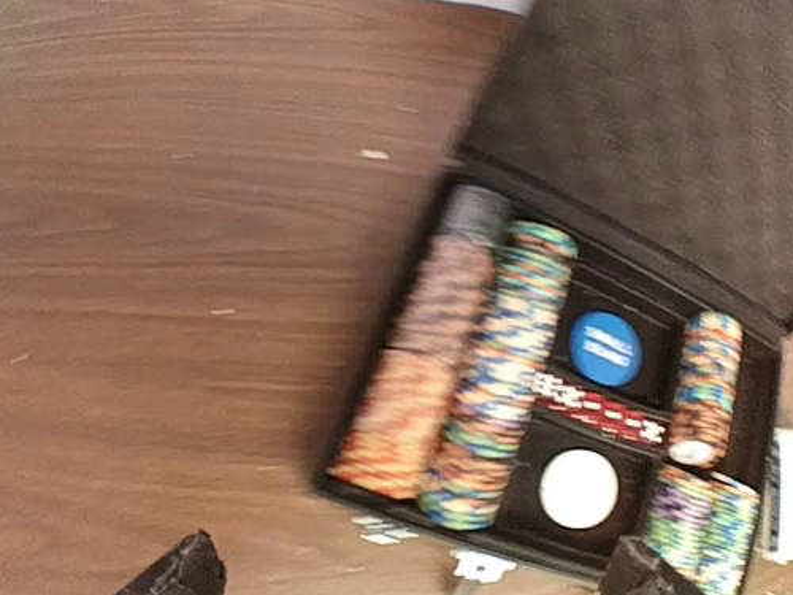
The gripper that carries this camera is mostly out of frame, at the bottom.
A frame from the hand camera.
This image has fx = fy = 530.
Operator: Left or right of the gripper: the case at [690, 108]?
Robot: Right.
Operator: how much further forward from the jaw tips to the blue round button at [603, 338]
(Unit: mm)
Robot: 228mm.
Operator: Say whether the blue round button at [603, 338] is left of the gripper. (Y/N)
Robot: N.
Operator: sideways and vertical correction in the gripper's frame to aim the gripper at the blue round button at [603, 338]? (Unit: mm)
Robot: 124mm to the right and 75mm down.
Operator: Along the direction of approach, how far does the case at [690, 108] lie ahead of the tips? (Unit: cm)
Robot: 22cm.
